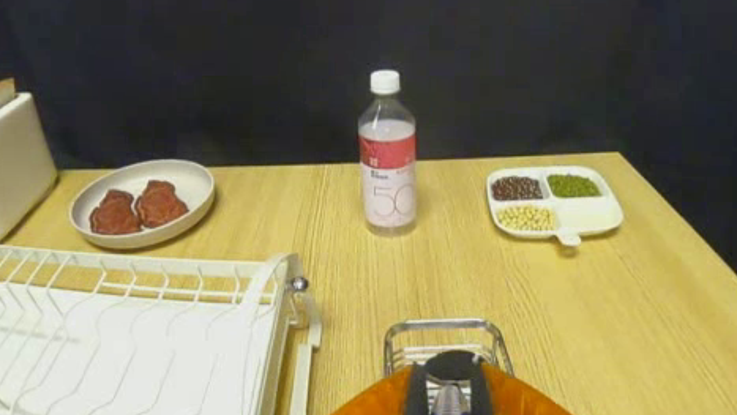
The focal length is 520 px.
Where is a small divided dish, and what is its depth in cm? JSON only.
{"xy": [551, 215], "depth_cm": 55.2}
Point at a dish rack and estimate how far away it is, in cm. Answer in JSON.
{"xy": [89, 362], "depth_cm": 32.5}
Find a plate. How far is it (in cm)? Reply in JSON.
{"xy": [187, 175], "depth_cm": 61.5}
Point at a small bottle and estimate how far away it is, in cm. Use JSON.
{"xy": [384, 125], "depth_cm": 49.0}
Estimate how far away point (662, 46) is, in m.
0.719
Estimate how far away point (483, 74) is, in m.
0.732
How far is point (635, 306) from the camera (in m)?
0.426
